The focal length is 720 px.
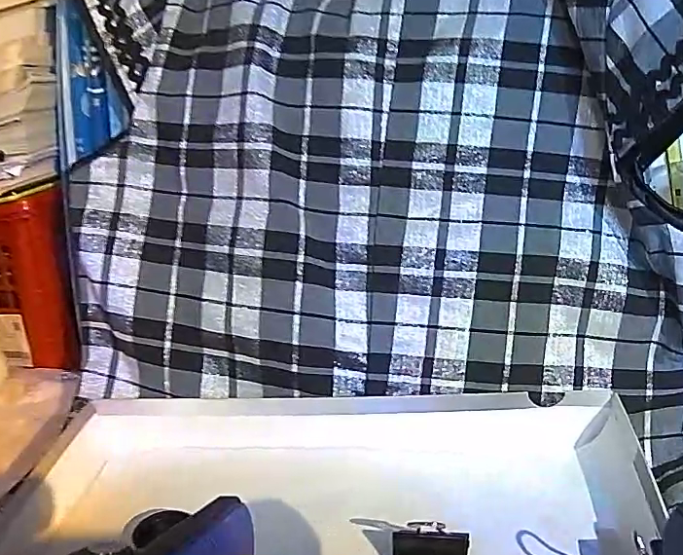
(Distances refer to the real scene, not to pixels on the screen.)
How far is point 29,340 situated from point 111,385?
120mm

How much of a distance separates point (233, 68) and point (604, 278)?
24.6 cm

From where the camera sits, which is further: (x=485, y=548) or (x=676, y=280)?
(x=676, y=280)

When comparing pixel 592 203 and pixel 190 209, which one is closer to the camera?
pixel 592 203

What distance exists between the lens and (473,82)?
387mm

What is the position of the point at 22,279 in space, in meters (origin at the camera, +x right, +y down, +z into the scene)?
(-0.234, -0.002, 0.496)

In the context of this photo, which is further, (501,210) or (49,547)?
(501,210)

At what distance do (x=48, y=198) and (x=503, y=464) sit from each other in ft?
1.16

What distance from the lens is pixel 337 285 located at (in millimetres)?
411

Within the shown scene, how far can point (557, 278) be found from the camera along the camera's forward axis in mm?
388

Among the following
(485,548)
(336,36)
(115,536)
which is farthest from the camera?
(336,36)

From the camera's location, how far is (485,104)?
0.39 meters

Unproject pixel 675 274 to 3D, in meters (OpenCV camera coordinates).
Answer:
(0.173, -0.004, 0.351)

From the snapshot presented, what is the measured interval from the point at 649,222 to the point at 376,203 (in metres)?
0.15

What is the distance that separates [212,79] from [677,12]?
266 mm

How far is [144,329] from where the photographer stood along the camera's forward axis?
0.43 m

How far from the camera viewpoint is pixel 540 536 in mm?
313

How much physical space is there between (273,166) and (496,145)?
0.409 ft

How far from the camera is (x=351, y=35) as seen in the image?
1.339ft

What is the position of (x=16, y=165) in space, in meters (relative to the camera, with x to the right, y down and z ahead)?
(-0.222, -0.077, 0.454)

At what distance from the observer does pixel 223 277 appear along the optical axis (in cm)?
42.0

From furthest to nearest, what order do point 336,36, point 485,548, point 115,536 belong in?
point 336,36 > point 115,536 > point 485,548

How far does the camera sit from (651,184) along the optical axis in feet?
1.19
